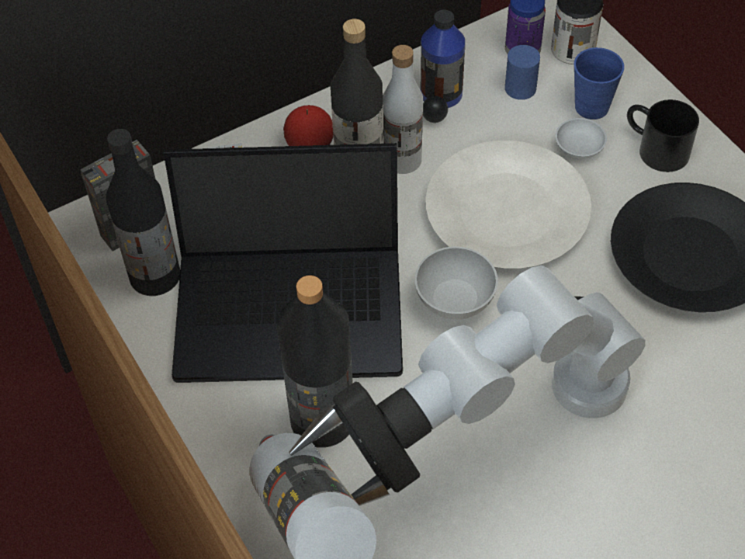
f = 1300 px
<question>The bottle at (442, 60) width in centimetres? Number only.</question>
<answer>7</answer>
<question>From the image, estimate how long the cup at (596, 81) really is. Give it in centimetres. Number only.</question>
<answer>11</answer>
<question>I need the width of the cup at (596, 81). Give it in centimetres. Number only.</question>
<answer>7</answer>
